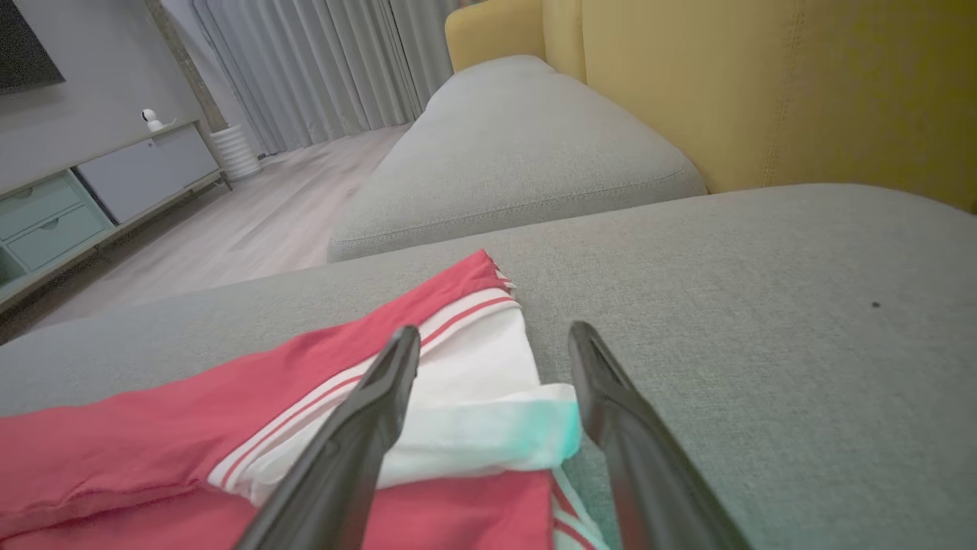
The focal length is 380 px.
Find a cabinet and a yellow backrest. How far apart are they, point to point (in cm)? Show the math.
Cabinet: at (115, 184), depth ≈ 184.6 cm
Yellow backrest: at (763, 92), depth ≈ 40.5 cm
Offset in the image plane ≈ 224.9 cm
Depth offset = 184.6 - 40.5 = 144.1 cm
Distance = √(offset in the image plane² + depth offset²) = √(224.9² + 144.1²) = 267.1 cm
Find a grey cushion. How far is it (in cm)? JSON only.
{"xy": [763, 344], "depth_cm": 17.7}
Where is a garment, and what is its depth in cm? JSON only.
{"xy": [190, 451], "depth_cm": 15.9}
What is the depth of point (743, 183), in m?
0.470
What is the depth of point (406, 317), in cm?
19.9
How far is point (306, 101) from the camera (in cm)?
326.4
